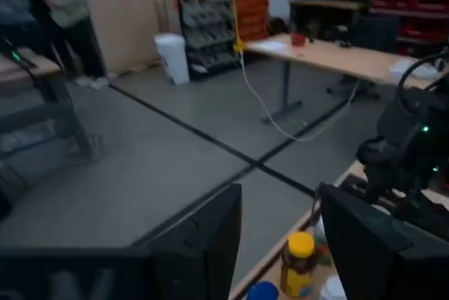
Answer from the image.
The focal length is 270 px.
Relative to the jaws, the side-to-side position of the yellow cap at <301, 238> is 0.063 m right.
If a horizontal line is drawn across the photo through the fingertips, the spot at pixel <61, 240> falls below it.
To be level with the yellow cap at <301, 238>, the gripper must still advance 0.319 m.
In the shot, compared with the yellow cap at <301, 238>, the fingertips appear higher.
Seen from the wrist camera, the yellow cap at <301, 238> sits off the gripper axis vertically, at 0.265 m down.
